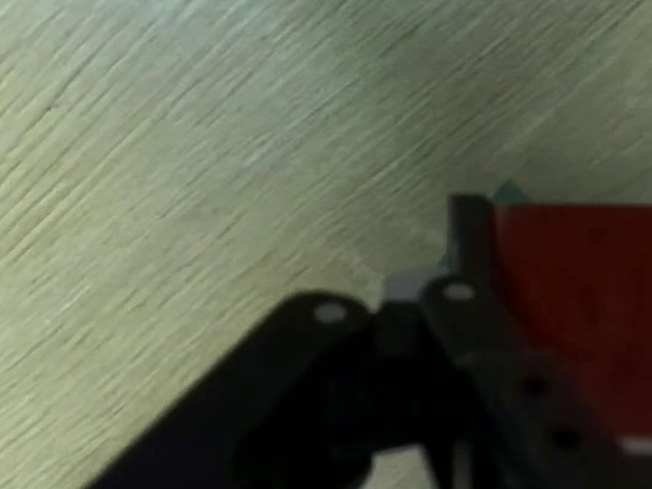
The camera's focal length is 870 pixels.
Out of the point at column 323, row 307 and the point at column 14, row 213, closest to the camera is the point at column 323, row 307.
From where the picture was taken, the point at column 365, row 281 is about 26 centimetres away.
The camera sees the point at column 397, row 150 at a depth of 25 centimetres.
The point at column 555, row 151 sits 25 centimetres from the camera.
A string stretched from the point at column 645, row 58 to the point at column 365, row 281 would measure 11 centimetres.
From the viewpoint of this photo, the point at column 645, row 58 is 24 centimetres away.
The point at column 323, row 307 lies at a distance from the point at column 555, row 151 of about 15 centimetres.
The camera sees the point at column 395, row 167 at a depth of 25 centimetres.
